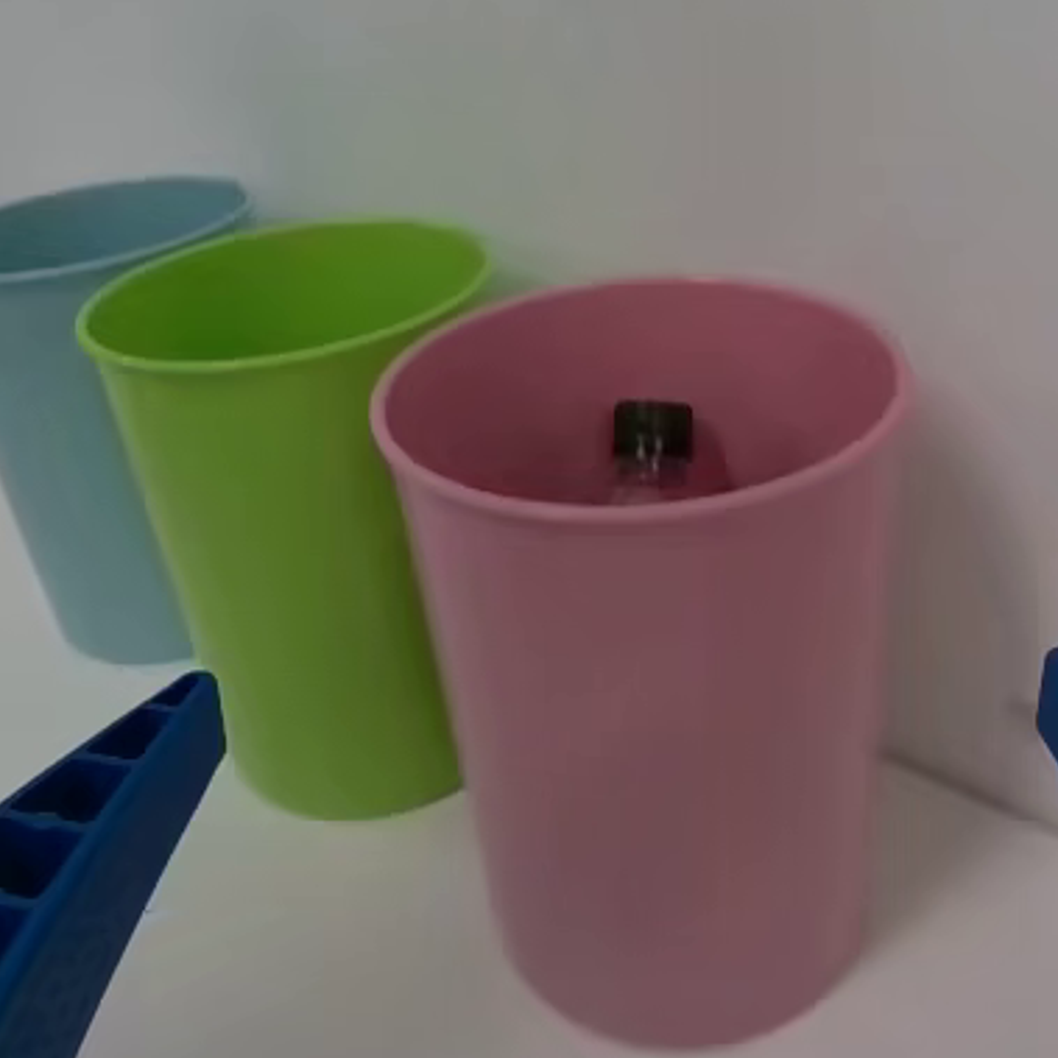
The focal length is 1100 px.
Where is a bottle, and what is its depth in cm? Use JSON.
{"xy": [651, 450], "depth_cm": 41.6}
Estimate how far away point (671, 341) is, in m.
0.41
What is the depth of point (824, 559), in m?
0.30
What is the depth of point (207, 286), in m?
0.48
